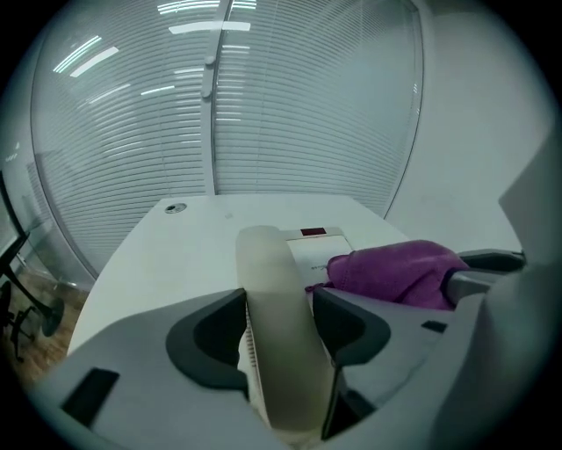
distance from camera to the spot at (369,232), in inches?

I'd say 14.6 inches.

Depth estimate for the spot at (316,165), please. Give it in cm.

The camera is 51.7 centimetres from the spot at (316,165).

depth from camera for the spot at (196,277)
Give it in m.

Depth: 0.183 metres.

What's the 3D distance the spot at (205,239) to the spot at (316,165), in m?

Around 0.487 metres.

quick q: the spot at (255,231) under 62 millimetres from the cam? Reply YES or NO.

NO

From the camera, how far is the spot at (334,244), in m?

0.188 metres.

